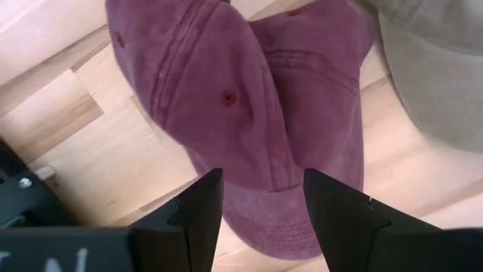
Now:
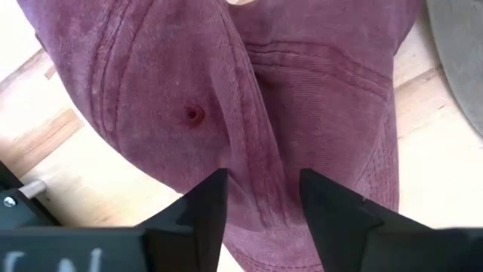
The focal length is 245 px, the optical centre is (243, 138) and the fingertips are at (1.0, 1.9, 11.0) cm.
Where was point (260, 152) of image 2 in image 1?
[275, 125]
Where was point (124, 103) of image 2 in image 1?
[182, 85]
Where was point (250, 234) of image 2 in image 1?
[256, 198]
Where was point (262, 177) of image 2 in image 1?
[276, 143]
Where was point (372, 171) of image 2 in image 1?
[345, 149]
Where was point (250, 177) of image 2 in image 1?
[268, 142]
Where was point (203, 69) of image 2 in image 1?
[237, 65]
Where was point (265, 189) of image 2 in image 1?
[278, 151]
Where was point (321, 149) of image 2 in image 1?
[313, 128]
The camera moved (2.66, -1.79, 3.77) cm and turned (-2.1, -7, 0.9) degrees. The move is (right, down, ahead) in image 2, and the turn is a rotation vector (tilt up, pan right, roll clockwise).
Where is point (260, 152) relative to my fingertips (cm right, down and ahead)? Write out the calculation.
Same point in image 1: (275, 125)
Lens distortion: small
Without the rotation = (275, 125) rotated by (2.1, 7, -0.9) degrees = (306, 115)
Shift in x = 306 - 260 = 46 px
Pixels from centre = 306 - 243 = 63 px
Depth = (focal length · move right - pixels from centre · move ahead) / shift = (245 · 2.66 - 63 · 3.77) / 46 = (651.7 - 237.51) / 46 = 414.19 / 46 = 9.0 cm
Right of the camera = (x - centre x) · depth / focal length = (260 - 243) · 9.0 / 245 = 0.6 cm
Down from the camera = (y - centre y) · depth / focal length = (152 - 138) · 9.0 / 245 = 0.5 cm
Offset = (right, down, depth) - fingertips = (0.6, 0.5, 9.0) - (1.0, 1.9, 11.0) = (-0.4, -1.4, -2.0) cm
Would the fingertips close on that exact spot? no
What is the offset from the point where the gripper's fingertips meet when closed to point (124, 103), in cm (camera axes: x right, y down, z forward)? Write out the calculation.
Same point in image 1: (182, 85)
Lens distortion: small
Without the rotation = (182, 85) rotated by (2.1, 7, -0.9) degrees = (212, 78)
Shift in x = 212 - 124 = 88 px
Pixels from centre = 212 - 243 = -31 px
Depth = (focal length · move right - pixels from centre · move ahead) / shift = (245 · 2.66 - (-31) · 3.77) / 88 = (651.7 - (-116.87)) / 88 = 768.57 / 88 = 8.7 cm
Right of the camera = (x - centre x) · depth / focal length = (124 - 243) · 8.7 / 245 = -4.2 cm
Down from the camera = (y - centre y) · depth / focal length = (103 - 138) · 8.7 / 245 = -1.2 cm
Offset = (right, down, depth) - fingertips = (-4.2, -1.2, 8.7) - (1.0, 1.9, 11.0) = (-5.2, -3.1, -2.3) cm
Would the fingertips close on that exact spot? no
